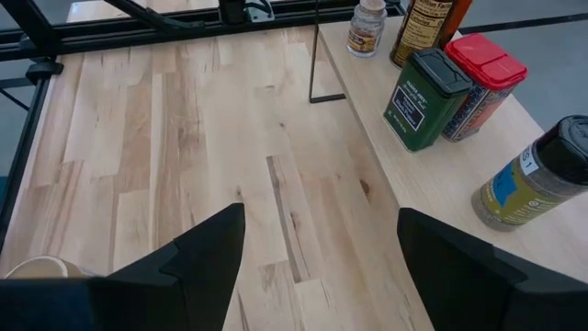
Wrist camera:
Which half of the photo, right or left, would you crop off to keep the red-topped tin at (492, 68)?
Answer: left
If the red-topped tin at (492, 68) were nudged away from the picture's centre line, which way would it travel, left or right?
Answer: right
